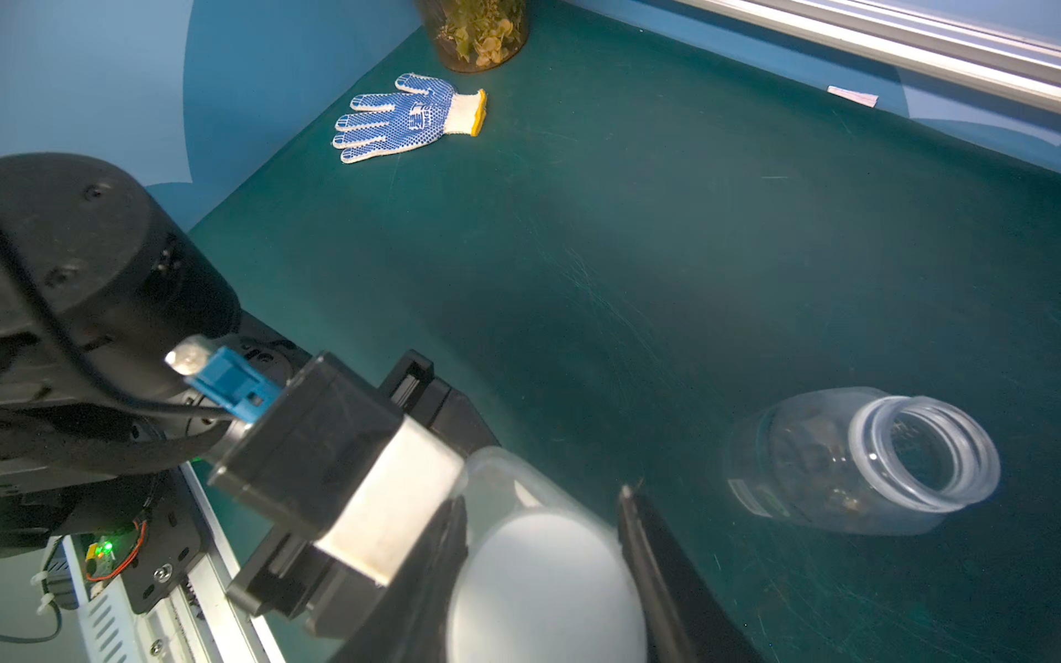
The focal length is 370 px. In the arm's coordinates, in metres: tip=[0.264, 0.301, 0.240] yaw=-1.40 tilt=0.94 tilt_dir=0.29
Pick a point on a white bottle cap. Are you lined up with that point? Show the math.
White bottle cap: pixel (546, 597)
Going straight down, the gripper lands at: (533, 522)
Offset right in the picture: about 0.005 m
Offset up in the picture: about -0.012 m
Picture right, in the arm's axes = (cos(yaw), sin(yaw)) = (cos(-1.40), sin(-1.40)) = (0.170, -0.985)
Picture up, in the arm's axes = (-sin(yaw), cos(yaw)) = (0.985, 0.170)
Move = offset right * picture right + offset up * picture up = 0.005 * (0.170, -0.985) + (-0.012) * (0.985, 0.170) = (-0.011, -0.007) m
Goal = tip + move = (0.264, 0.301) + (-0.011, -0.007) = (0.253, 0.294) m
Length of the move = sqrt((-0.011)^2 + (-0.007)^2) = 0.013 m
Lined up (within 0.02 m)? 0.013 < 0.02, so yes
